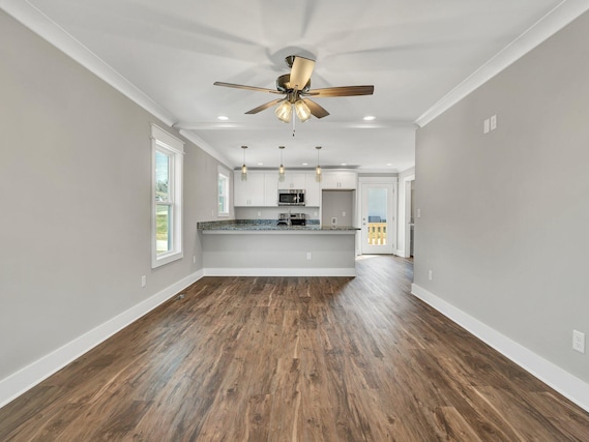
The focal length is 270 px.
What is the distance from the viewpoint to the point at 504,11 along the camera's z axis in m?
1.75

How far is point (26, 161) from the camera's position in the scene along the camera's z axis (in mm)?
1762

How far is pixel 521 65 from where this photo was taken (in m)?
2.08

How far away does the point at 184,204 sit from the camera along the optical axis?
13.7ft

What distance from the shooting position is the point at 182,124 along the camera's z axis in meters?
3.91

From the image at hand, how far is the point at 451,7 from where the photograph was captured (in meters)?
1.72

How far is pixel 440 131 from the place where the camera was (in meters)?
3.26

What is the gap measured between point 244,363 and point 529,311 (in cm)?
215

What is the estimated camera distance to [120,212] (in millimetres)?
2702

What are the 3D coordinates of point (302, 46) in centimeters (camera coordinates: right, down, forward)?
(6, -136, 212)

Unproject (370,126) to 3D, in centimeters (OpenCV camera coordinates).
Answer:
(107, -133, 386)

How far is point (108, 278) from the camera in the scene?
2541mm

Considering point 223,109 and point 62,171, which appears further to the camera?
point 223,109

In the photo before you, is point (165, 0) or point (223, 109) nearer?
point (165, 0)

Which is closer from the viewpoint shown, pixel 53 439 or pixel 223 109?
pixel 53 439

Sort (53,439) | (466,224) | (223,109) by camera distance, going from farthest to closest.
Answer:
1. (223,109)
2. (466,224)
3. (53,439)

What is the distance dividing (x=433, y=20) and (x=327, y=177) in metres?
5.41

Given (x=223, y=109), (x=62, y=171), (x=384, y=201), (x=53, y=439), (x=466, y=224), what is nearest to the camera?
(x=53, y=439)

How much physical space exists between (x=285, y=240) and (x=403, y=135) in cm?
270

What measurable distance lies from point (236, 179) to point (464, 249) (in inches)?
225

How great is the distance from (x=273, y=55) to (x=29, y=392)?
2913 millimetres

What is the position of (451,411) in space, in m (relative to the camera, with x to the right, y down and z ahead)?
(0.91, 1.10, 1.57)

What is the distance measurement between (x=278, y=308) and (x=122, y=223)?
1936 mm
